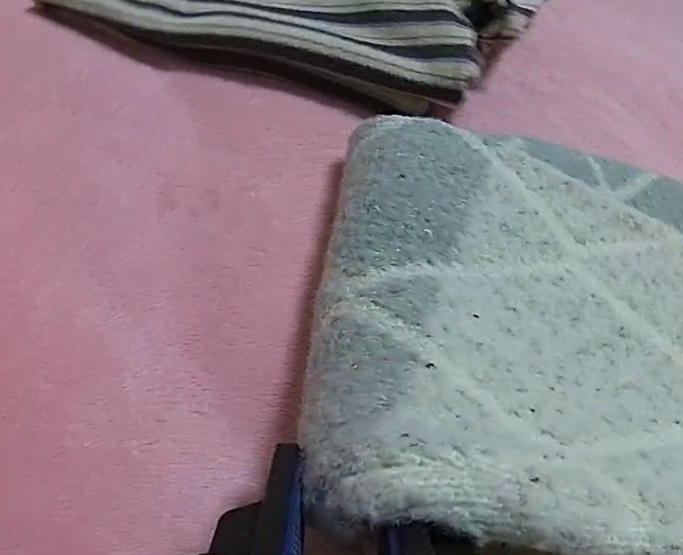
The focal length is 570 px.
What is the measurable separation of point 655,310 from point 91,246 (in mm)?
164

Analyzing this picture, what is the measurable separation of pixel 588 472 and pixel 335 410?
5.3cm

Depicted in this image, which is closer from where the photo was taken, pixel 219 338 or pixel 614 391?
pixel 614 391

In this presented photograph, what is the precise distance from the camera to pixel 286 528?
87mm

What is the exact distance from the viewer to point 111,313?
14.7cm

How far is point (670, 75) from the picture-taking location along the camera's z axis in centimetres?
37.6

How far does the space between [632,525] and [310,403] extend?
2.83 inches

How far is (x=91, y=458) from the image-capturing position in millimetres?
120

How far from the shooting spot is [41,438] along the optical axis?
11.9 centimetres

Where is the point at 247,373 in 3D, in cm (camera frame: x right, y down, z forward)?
(-2.5, 2.5, 14.7)

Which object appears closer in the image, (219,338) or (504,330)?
(504,330)

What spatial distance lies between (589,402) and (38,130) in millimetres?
194

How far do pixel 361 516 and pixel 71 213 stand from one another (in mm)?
128

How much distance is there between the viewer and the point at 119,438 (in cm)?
12.6

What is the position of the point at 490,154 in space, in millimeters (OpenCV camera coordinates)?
(50, -41, 183)

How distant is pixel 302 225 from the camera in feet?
0.602

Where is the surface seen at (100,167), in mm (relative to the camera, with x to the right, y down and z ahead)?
(-81, -38, 178)

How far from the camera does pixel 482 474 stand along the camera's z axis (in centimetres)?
9.7

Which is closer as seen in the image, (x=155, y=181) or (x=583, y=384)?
(x=583, y=384)

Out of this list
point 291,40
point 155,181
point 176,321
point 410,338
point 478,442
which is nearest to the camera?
point 478,442

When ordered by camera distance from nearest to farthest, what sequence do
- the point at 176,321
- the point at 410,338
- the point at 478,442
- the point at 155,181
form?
the point at 478,442 → the point at 410,338 → the point at 176,321 → the point at 155,181

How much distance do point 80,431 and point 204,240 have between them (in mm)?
71

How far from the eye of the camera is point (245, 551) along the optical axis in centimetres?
8.1
